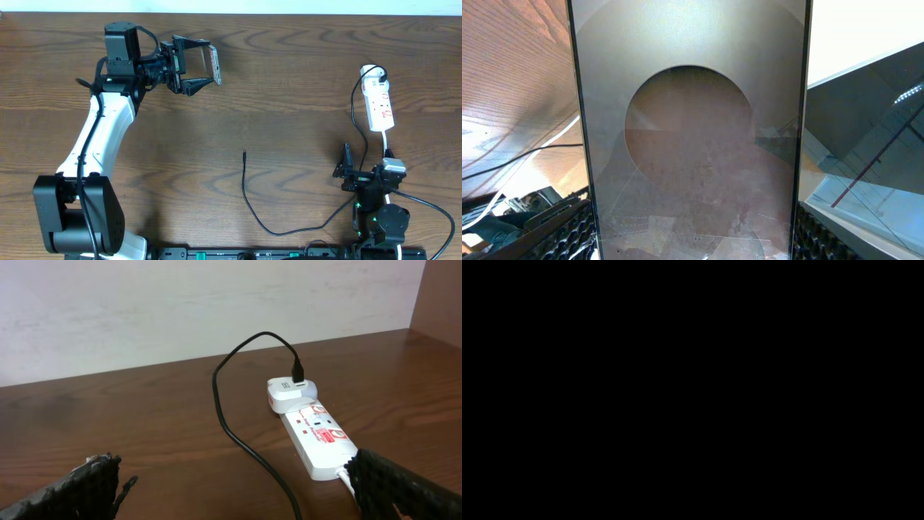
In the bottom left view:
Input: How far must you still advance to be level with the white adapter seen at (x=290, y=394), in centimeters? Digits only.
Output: 23.3
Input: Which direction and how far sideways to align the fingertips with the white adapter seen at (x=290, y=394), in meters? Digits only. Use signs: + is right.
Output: +0.087
